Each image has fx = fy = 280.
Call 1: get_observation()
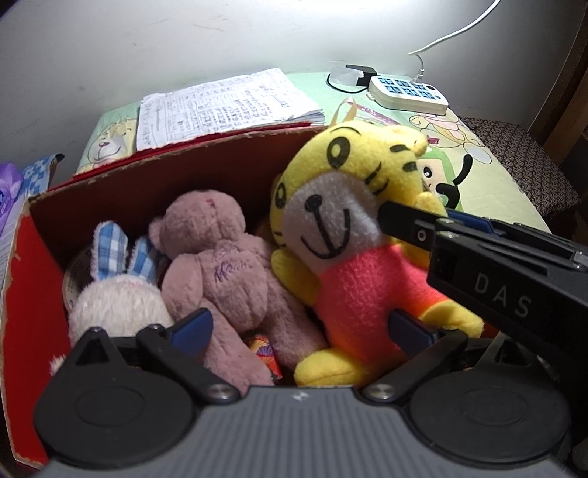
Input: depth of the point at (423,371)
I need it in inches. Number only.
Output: 2.6
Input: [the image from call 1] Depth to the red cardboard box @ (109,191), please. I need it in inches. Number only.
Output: 6.4
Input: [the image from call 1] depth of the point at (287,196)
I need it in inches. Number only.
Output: 6.7
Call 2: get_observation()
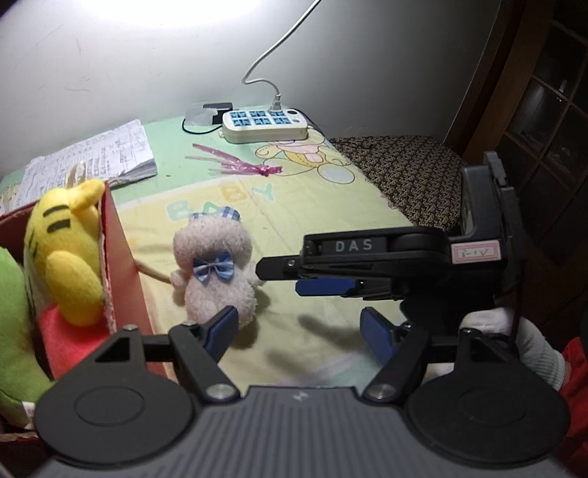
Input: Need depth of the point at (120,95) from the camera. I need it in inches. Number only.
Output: 16.9
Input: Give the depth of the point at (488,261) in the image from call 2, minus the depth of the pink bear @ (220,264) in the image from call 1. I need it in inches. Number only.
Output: -1.5
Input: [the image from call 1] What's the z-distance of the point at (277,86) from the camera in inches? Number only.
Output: 17.9
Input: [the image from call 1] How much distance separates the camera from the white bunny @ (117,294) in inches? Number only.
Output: 4.8
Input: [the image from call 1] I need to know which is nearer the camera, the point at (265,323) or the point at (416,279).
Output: point at (416,279)
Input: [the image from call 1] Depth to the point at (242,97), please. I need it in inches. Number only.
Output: 16.7
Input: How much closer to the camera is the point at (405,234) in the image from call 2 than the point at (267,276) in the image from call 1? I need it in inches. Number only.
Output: 1.6
